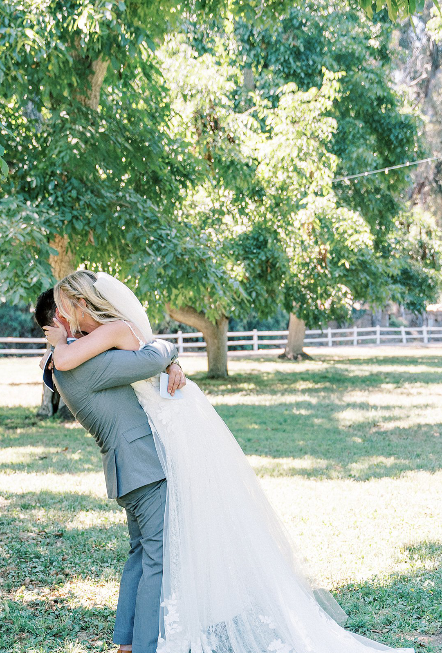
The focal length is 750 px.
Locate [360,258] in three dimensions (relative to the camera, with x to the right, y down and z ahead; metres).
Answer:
(3.20, -1.58, 17.33)

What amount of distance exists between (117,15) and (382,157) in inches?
522

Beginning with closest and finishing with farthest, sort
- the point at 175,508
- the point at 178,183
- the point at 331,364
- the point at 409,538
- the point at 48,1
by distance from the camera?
the point at 175,508 → the point at 409,538 → the point at 48,1 → the point at 178,183 → the point at 331,364

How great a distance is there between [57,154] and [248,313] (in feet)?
29.6

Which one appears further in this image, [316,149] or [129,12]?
[316,149]

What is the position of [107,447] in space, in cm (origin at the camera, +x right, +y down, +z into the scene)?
(-56, 60, 365)

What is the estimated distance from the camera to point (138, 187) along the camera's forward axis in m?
11.4

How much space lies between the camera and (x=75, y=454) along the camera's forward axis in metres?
9.58

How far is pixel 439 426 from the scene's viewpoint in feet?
38.0

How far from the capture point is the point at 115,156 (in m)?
10.7

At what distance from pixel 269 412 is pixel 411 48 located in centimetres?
2433

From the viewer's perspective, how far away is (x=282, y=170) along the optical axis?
1563 cm

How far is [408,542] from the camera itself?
5.71m

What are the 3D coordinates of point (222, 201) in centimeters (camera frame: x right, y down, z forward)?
(2, -267, 1601)

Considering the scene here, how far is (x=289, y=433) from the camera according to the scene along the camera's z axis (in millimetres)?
11250

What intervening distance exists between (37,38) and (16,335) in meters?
27.9

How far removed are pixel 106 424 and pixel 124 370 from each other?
0.31 metres

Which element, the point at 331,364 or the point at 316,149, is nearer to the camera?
the point at 316,149

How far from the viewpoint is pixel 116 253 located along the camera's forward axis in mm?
11381

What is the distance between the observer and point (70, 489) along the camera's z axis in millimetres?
7702

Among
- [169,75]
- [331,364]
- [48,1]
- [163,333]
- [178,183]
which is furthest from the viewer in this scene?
[163,333]

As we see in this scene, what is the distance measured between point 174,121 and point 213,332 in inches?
278

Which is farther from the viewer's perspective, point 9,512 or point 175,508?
point 9,512
